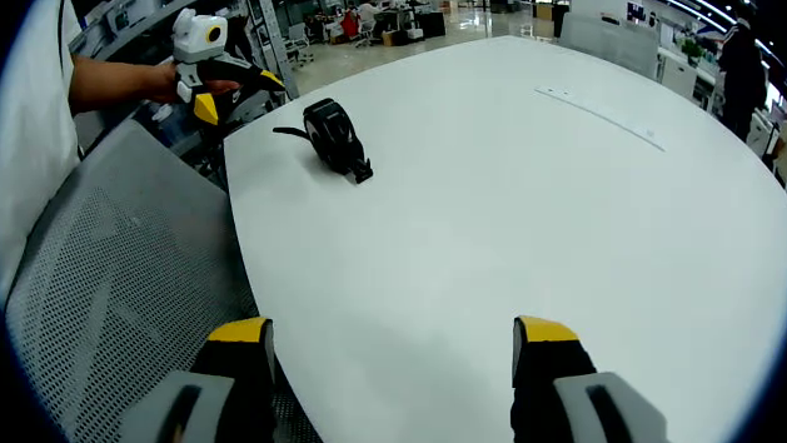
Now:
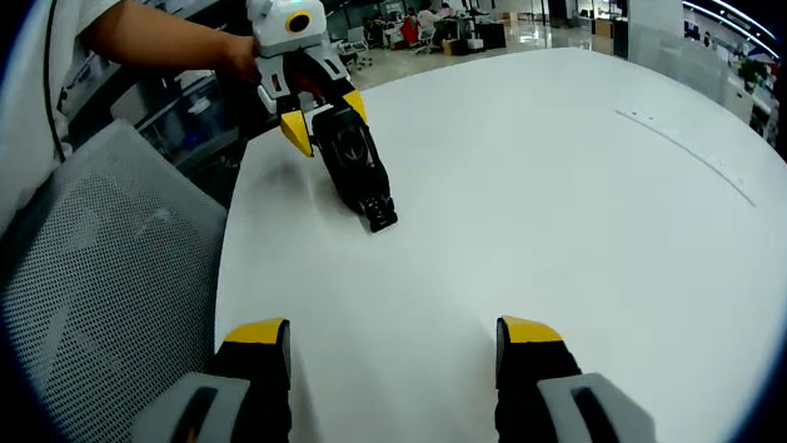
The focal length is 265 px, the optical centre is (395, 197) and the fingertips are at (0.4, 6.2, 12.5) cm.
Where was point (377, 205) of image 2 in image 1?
[358, 166]
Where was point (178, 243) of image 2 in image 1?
[196, 223]
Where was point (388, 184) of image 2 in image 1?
[362, 152]
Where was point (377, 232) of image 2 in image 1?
[360, 183]
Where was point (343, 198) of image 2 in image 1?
[331, 167]
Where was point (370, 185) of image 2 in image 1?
[351, 154]
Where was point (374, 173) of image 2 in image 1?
[353, 145]
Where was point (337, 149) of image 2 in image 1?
[327, 128]
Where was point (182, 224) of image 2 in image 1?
[195, 208]
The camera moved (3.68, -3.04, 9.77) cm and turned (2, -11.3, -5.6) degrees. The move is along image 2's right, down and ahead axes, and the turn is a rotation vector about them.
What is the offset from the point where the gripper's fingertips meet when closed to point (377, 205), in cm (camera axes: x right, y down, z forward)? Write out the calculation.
Same point in image 1: (358, 166)
Lens distortion: small
Corrected for the turn = (358, 166) rotated by (-2, 11.3, 5.6) degrees = (413, 175)
Parallax in x = 413 - 377 = 36 px
Pixels from centre = 413 - 395 = 18 px
Depth = (focal length * move right - pixels from centre * move ahead) / parallax = (265 * 3.68 - 18 * 9.77) / 36 = (975.2 - 175.86) / 36 = 799.34 / 36 = 22.2 cm
Right of the camera = (x - centre x) * depth / focal length = (377 - 395) * 22.2 / 265 = -1.5 cm
Down from the camera = (y - centre y) * depth / focal length = (205 - 197) * 22.2 / 265 = 0.7 cm
Offset = (right, down, depth) - fingertips = (-1.5, 0.7, 22.2) - (0.4, 6.2, 12.5) = (-1.9, -5.5, 9.7) cm
Would the fingertips close on that exact spot? no
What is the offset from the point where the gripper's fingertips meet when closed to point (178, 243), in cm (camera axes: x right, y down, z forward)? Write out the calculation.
Same point in image 1: (196, 223)
Lens distortion: too large to triangulate
Depth ~ 20.6 cm
Right of the camera ~ -22.8 cm
Down from the camera ~ 4.8 cm
Offset = (right, down, depth) - fingertips = (-22.8, 4.8, 20.6) - (0.4, 6.2, 12.5) = (-23.2, -1.4, 8.1) cm
Would the fingertips close on that exact spot? no
